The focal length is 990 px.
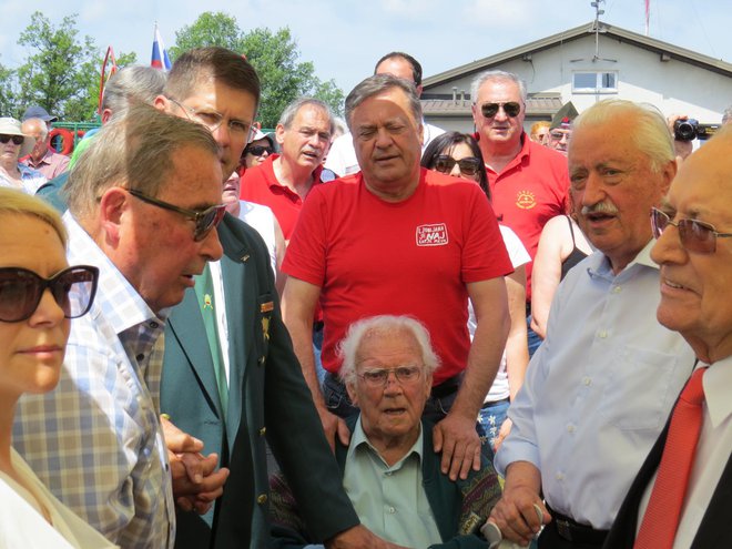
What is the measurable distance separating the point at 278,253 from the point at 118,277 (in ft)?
10.3

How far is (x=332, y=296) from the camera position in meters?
4.31

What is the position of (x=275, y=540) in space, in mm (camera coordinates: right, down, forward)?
(-316, 931, 3459)

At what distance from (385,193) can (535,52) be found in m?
35.1

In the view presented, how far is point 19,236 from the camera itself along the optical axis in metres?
1.66

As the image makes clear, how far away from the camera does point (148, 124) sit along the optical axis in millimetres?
2418

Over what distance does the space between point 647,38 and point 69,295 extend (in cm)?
3962

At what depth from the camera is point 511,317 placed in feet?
16.3

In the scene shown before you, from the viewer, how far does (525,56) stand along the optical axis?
37.3m

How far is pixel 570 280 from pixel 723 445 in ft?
4.07

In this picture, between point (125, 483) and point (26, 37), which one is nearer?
point (125, 483)

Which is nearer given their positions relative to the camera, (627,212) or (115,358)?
(115,358)

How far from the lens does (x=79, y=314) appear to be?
1801 mm

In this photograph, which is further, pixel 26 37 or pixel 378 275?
pixel 26 37

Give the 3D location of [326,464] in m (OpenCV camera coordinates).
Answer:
(-0.13, 0.63, 3.28)

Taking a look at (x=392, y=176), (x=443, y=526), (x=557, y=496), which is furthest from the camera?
(x=392, y=176)

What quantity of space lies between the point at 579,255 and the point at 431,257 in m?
1.25

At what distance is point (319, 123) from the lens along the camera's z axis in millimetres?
6750

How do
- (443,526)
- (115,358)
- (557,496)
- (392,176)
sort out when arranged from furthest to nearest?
(392,176), (443,526), (557,496), (115,358)

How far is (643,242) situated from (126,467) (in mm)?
1738

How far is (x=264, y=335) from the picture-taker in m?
3.19

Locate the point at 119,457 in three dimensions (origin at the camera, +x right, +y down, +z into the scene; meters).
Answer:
(-0.52, 0.38, 2.07)

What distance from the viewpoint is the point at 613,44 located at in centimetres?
3959
